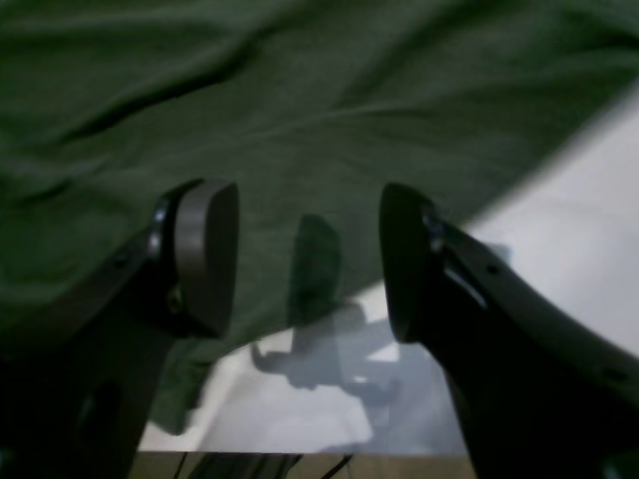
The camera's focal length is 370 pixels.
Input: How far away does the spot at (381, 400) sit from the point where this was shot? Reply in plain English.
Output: I'd say 0.200 m.
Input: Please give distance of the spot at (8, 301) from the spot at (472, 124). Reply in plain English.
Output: I get 0.307 m.
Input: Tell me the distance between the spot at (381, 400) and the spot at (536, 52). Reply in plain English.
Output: Looks like 0.181 m.
